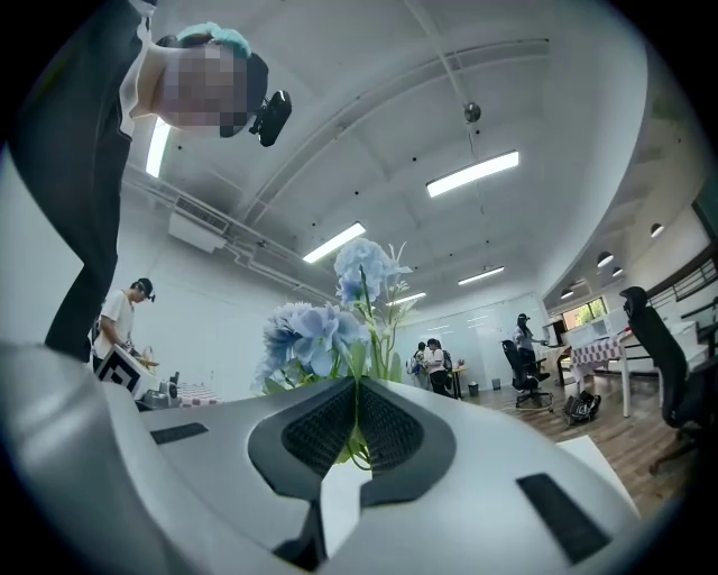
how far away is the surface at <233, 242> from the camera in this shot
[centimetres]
251 cm
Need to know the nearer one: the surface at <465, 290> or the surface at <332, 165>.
the surface at <332, 165>
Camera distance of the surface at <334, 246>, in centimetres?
262 cm
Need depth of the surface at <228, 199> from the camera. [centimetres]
223 cm
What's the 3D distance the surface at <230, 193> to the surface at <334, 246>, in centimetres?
199 cm
